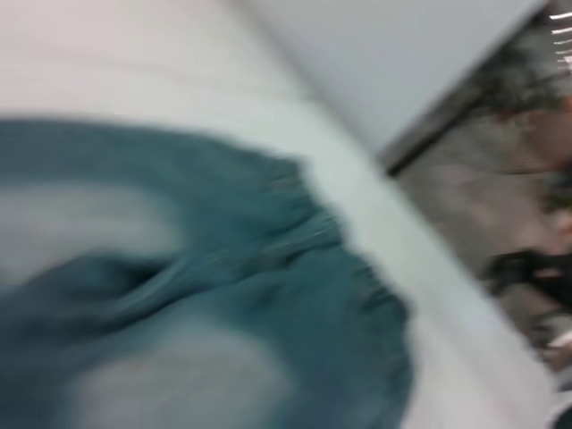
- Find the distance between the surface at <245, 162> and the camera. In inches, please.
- ~19.4in
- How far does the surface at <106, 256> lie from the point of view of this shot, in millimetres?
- ~318mm
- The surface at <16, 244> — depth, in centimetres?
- ~28.4cm
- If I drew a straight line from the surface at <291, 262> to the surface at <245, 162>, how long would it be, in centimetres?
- ~10.4cm
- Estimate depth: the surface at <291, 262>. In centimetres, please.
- ~45.3cm
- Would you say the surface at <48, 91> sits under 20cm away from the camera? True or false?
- false
